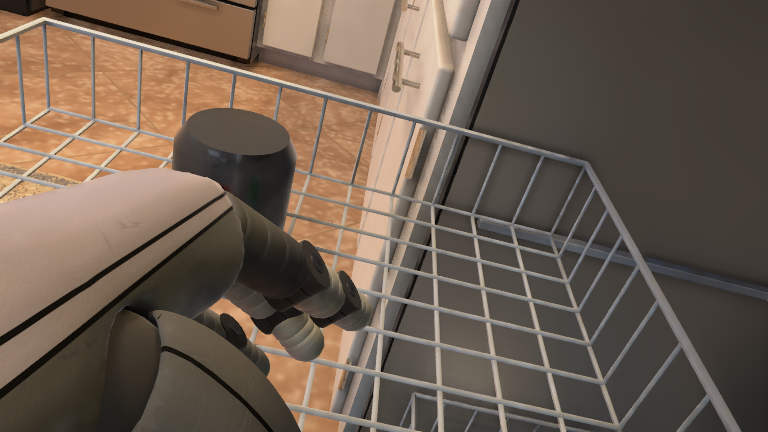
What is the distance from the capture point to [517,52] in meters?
0.490

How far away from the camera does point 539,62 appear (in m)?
0.494

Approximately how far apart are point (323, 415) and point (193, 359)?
0.866 feet

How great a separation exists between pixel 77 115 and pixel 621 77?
0.485 meters

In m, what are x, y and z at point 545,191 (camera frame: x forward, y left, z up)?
(0.559, -0.157, 0.024)

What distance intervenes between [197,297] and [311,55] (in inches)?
87.52

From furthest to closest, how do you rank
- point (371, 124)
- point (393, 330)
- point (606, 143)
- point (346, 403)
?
point (371, 124)
point (346, 403)
point (393, 330)
point (606, 143)

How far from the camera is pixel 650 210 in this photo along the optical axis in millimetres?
564

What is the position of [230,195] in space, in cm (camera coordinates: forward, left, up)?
(13.6, 3.6, 0.5)

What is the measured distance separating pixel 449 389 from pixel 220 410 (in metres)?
0.305

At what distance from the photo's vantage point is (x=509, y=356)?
0.676m

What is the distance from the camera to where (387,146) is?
1055mm

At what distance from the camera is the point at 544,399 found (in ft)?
2.331

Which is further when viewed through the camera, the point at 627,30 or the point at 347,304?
the point at 627,30

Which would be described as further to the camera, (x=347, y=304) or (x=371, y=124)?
(x=371, y=124)

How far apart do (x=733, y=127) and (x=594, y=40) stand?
0.513 ft

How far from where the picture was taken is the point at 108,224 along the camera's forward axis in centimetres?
8.0

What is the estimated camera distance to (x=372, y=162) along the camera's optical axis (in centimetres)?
146.6

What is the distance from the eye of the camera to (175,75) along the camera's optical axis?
201.3cm

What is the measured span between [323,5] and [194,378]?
7.286ft

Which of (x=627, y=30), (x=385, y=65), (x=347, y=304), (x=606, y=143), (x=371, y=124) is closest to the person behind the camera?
(x=347, y=304)

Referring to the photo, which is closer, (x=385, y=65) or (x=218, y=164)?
(x=218, y=164)

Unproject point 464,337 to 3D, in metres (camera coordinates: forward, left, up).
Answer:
(0.664, -0.093, -0.140)
